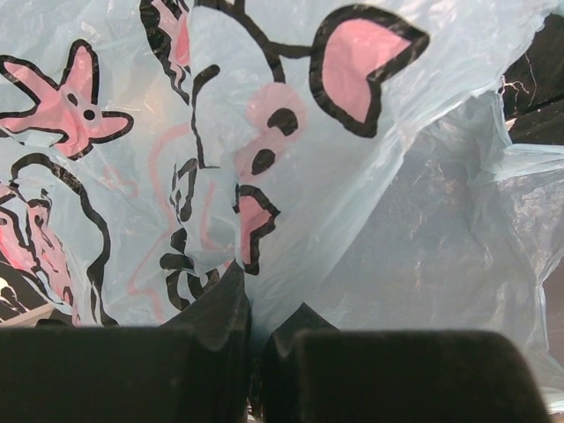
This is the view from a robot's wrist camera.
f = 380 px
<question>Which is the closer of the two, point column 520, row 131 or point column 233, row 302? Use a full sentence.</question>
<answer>Of point column 520, row 131 and point column 233, row 302, the one in front from the camera's view is point column 233, row 302.</answer>
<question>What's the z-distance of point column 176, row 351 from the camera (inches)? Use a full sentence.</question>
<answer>The z-distance from the camera to point column 176, row 351 is 1.5 in.</answer>
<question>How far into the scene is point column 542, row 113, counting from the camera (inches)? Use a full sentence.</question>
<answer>From the viewpoint of this photo, point column 542, row 113 is 13.1 in away.</answer>
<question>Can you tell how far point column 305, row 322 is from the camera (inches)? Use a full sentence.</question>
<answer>Point column 305, row 322 appears at a camera distance of 3.4 in.</answer>
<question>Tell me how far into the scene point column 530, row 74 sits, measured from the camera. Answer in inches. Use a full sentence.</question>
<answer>The range from the camera to point column 530, row 74 is 12.2 in.</answer>
